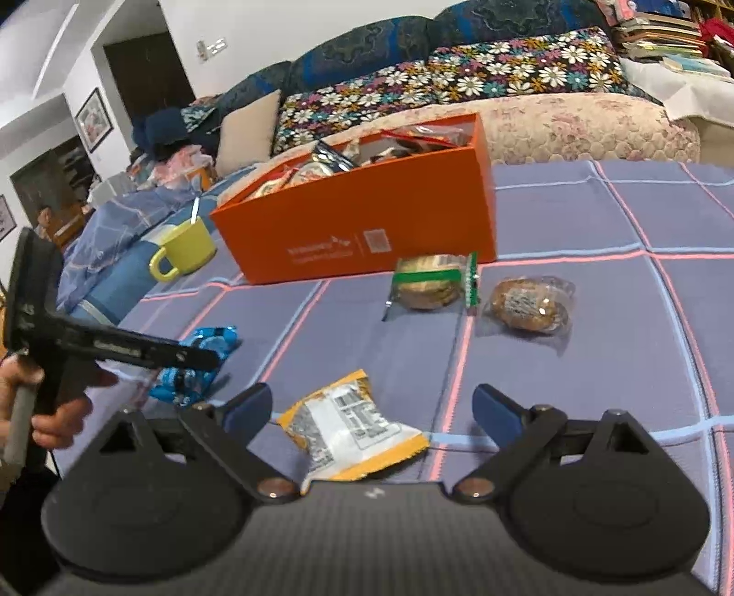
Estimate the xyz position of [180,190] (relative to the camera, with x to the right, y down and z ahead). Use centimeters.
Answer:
(-80.9, -46.8, 118.1)

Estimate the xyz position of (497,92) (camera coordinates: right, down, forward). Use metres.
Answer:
(0.415, -0.741, 0.974)

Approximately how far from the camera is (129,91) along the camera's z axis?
221.8 cm

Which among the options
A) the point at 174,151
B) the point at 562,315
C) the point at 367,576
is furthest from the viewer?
the point at 174,151

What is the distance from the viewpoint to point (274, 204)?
0.305m

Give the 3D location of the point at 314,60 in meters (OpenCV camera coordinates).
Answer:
(-0.305, -1.188, 1.333)

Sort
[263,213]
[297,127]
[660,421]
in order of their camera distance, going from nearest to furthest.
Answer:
[660,421] → [263,213] → [297,127]

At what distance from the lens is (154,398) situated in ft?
0.875

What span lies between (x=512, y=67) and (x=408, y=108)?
0.435 metres

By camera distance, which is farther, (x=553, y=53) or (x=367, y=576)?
(x=553, y=53)

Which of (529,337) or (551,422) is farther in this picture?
(529,337)

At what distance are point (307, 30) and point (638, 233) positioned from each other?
1.957 meters

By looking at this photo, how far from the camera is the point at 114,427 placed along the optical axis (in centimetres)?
6.6

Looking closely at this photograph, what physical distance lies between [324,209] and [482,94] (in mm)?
1051

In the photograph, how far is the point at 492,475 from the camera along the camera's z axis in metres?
0.061

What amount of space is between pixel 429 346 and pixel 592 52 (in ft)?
4.371

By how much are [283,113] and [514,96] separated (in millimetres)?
1030

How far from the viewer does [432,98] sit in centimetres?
112.3

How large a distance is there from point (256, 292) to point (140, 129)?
6.129ft

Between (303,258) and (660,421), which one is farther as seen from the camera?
(303,258)

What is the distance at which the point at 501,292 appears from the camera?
21.6 centimetres

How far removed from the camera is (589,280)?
226mm

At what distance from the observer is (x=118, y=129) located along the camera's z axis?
7.481ft
